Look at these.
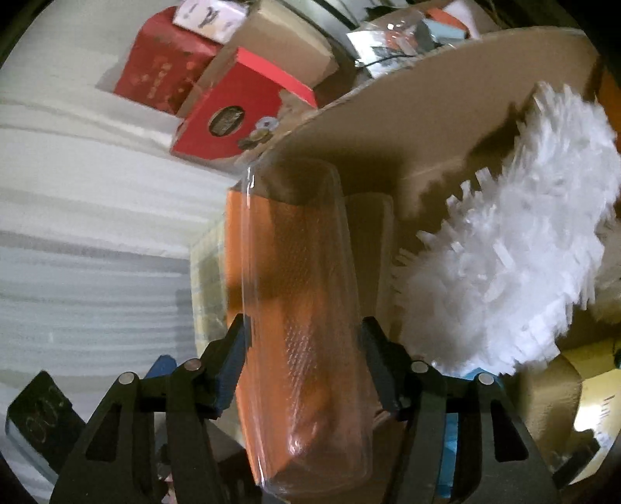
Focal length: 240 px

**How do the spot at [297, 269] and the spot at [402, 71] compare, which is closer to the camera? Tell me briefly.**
The spot at [402, 71] is closer to the camera.

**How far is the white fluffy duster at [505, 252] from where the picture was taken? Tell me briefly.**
It's 2.7 inches away.

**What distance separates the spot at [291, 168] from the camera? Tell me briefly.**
It's 5.9 inches away.

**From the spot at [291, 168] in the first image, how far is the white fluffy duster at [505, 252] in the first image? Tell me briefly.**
They're about 5.2 inches apart.

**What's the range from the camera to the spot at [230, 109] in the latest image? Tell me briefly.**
Depth: 17.6 inches.

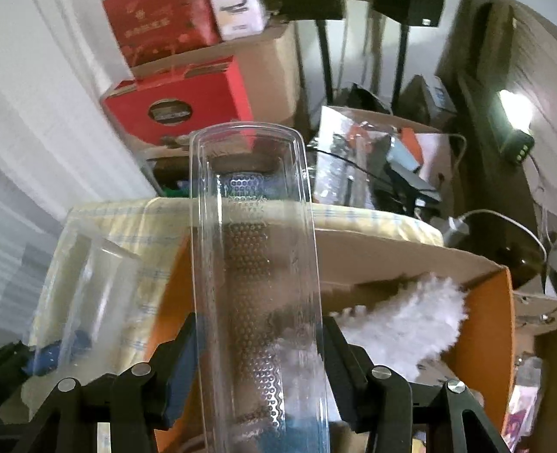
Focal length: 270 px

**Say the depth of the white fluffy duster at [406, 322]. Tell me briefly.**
About 7.4 inches from the camera.

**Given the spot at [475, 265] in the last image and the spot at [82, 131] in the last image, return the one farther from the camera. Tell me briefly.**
Looks like the spot at [82, 131] in the last image.

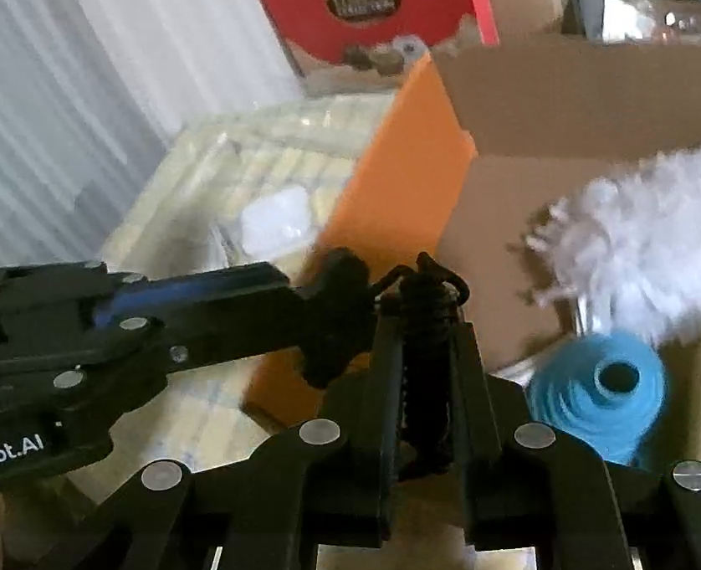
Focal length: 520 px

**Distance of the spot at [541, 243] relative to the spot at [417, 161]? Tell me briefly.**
Around 3.4 inches, point to point.

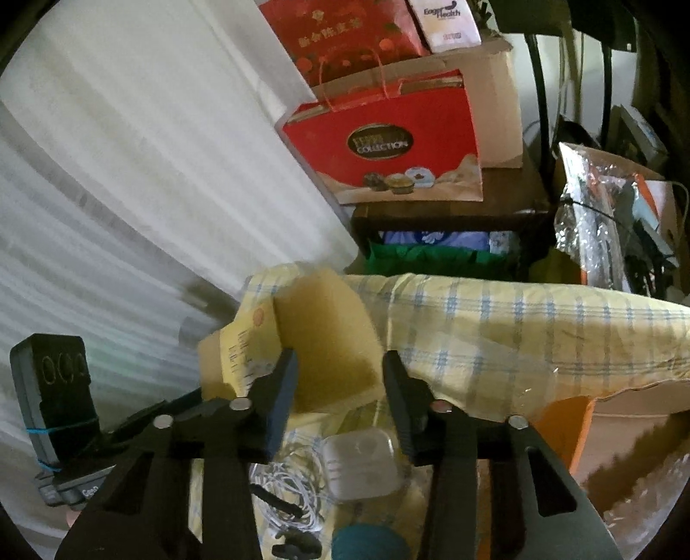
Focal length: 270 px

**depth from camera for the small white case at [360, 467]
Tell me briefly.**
Looks like 6.6 inches.

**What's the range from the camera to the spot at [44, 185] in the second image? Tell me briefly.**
Depth: 13.2 inches.

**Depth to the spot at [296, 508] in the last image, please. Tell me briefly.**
Its depth is about 6.3 inches.

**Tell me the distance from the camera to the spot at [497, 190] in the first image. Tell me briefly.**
Its depth is about 3.1 inches.

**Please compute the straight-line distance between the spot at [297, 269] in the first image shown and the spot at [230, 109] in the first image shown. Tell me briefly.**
Roughly 18.9 inches in a straight line.

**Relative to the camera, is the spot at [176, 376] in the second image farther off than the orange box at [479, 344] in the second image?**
no

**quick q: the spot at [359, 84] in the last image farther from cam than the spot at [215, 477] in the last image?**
yes

